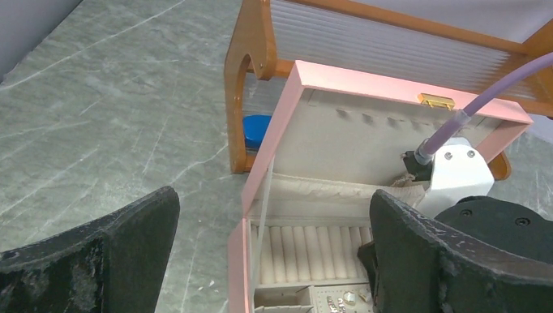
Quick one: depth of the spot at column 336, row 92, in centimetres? Looks like 24.3 cm.
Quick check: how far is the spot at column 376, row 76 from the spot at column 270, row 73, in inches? They're about 4.7 in apart.
